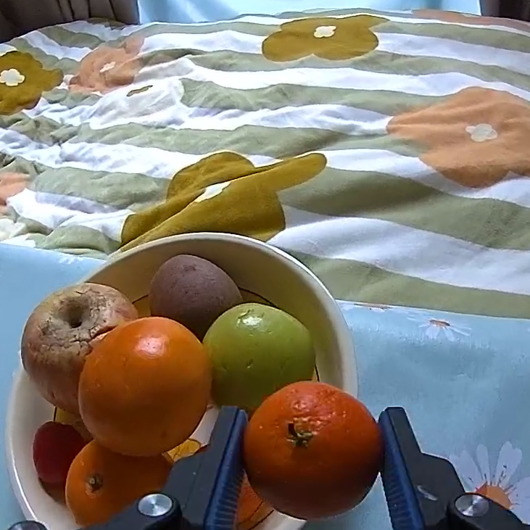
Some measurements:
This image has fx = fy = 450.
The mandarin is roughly 3.4 cm across.
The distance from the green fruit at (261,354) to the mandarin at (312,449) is 9.2 cm.
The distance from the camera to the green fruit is 18.8 cm.
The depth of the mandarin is 9.9 cm.
